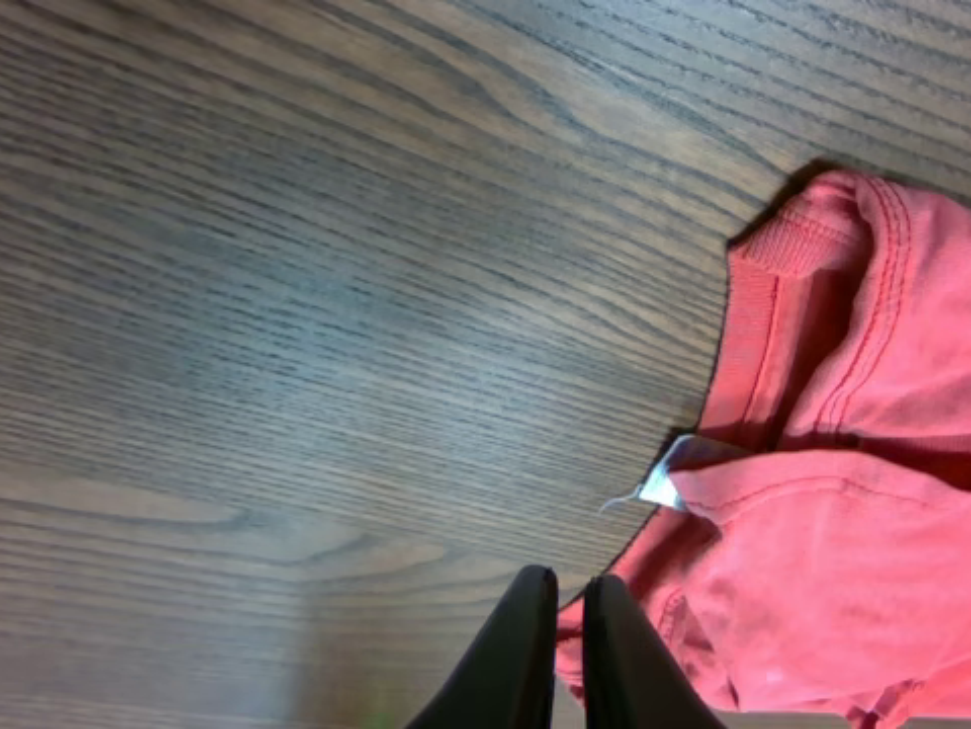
### How far must the arm move sideways so the gripper is aligned with the red cloth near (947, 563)? Give it in millimetres. Reply in plain English.
Should be 149 mm to the right.

### What is the remaining forward travel for the fingers to reach the red cloth? Give it in millimetres. Reply in plain English.
Around 128 mm to go.

